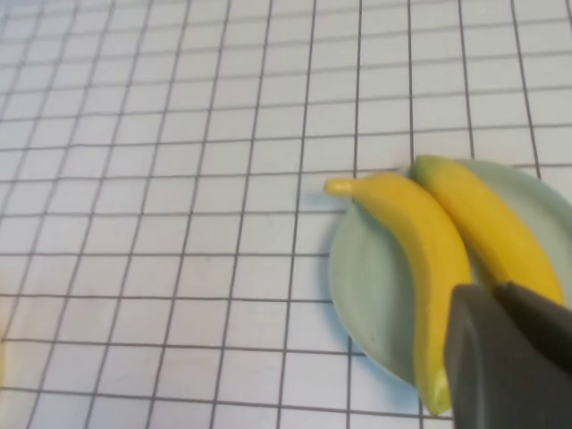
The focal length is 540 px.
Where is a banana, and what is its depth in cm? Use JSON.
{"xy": [509, 250], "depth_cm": 36.6}
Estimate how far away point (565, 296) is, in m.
0.382
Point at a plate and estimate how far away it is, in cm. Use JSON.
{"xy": [370, 276], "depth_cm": 41.7}
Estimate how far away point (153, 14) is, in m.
0.627
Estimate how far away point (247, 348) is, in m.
0.410
